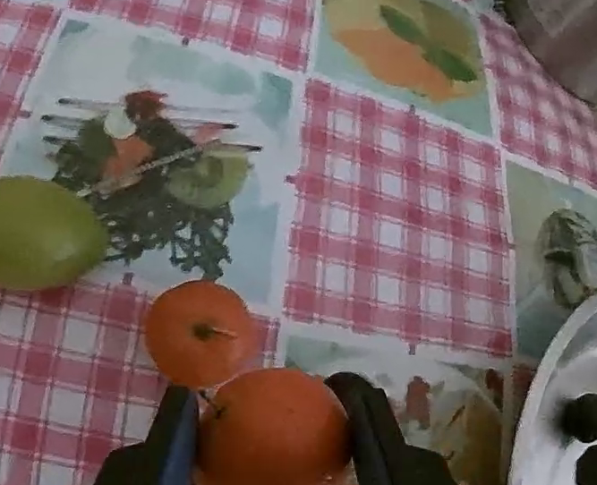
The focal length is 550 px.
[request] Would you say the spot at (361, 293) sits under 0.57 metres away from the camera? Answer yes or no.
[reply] yes
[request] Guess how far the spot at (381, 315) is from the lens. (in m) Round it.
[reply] 0.24 metres
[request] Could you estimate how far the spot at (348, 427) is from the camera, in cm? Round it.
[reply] 12 centimetres
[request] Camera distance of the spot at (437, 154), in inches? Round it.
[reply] 11 inches
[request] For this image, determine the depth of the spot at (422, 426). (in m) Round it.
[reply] 0.23 metres
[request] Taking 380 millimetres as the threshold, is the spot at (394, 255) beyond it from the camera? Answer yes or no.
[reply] no
